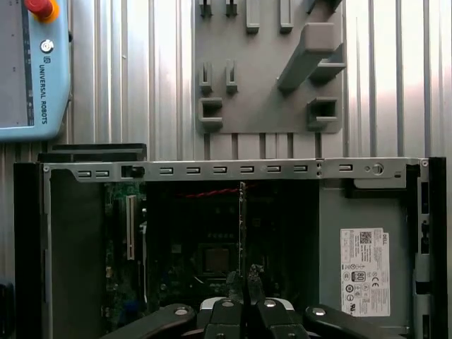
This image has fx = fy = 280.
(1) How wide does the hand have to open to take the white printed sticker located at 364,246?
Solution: Approx. 42 millimeters
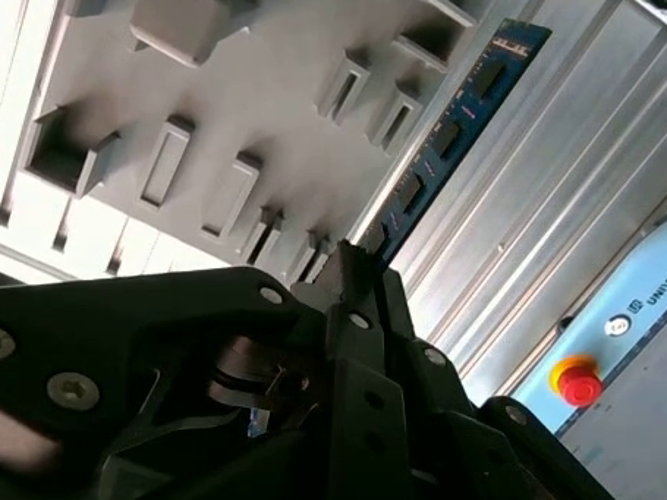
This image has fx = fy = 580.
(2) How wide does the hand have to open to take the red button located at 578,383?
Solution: Approx. 27 millimeters
